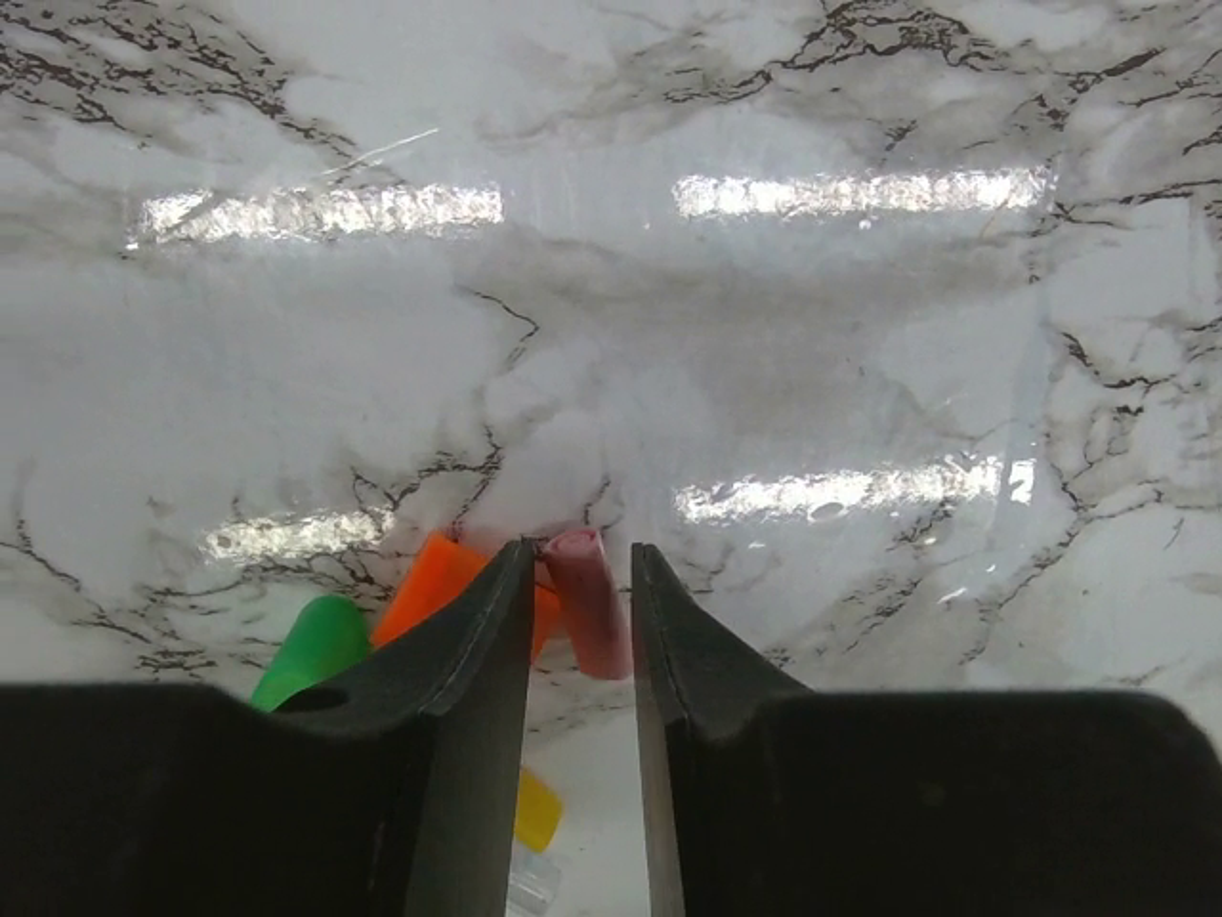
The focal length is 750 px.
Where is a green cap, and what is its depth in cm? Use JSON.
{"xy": [329, 639], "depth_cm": 14.5}
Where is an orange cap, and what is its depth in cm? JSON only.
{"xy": [443, 572], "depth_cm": 14.8}
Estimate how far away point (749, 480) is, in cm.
16.4
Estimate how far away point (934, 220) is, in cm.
15.6
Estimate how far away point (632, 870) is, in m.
0.185
